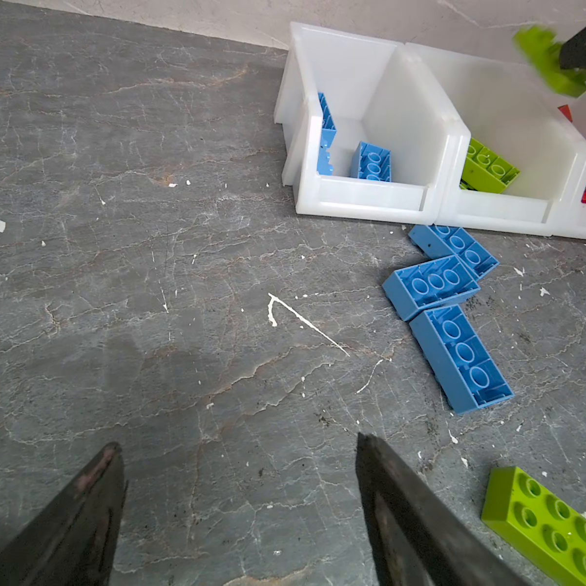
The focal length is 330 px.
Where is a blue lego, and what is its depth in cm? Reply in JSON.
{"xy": [471, 381], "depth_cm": 21.0}
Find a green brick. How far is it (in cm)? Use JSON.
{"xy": [530, 517], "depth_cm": 17.6}
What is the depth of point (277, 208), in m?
0.292
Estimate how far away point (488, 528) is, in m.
0.188
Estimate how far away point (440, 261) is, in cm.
25.9
